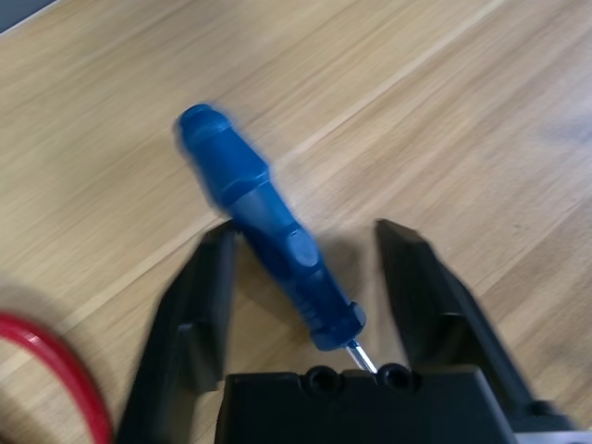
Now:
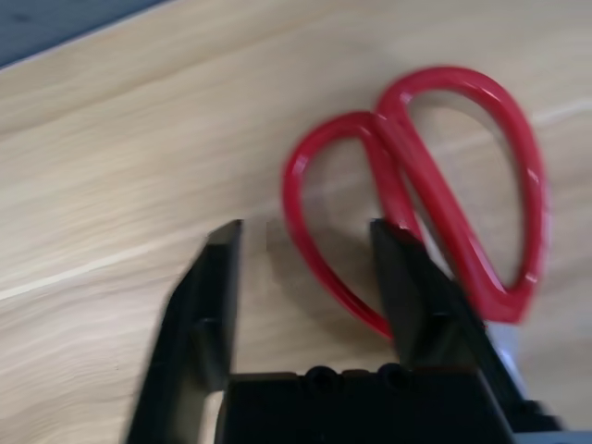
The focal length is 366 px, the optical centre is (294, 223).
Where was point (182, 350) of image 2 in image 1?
on the gripper
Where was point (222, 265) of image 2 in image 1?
on the gripper
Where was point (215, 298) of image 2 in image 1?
on the gripper
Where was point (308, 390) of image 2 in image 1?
on the gripper
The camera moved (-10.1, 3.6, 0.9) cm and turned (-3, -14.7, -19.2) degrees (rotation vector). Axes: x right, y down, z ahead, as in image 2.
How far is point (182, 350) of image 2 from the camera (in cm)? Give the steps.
Same point in image 1: it moves with the camera, so can't triangulate
Estimated depth: about 7.4 cm
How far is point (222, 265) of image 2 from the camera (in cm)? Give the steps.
Same point in image 1: it moves with the camera, so can't triangulate
Estimated depth: about 10.0 cm
